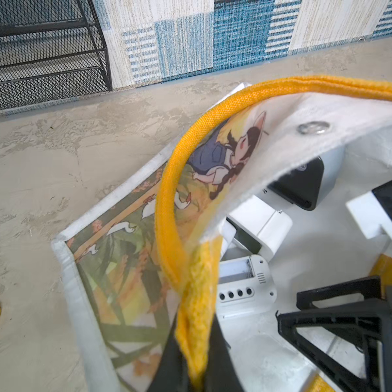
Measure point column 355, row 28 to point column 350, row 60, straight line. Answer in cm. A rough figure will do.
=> 11 cm or so.
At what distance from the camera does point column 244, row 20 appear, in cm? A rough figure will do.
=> The camera is 47 cm from point column 244, row 20.
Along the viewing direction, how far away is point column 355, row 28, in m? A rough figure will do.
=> 0.56 m or so.
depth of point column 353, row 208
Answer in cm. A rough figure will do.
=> 18 cm.
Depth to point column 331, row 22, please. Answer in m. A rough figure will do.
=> That's 0.53 m.
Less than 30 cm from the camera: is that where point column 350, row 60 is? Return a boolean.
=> false
